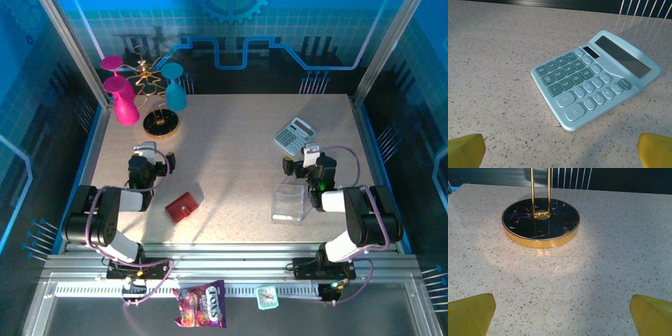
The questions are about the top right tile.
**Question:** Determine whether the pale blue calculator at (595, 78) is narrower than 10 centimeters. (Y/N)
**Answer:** N

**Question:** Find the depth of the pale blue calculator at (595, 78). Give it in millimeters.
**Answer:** About 209 millimeters from the camera.

